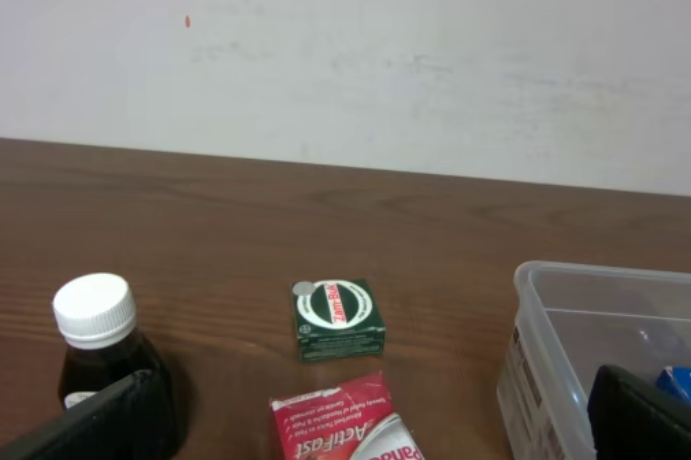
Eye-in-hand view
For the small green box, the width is 6 cm.
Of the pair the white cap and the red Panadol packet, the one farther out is the red Panadol packet.
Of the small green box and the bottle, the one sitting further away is the small green box.
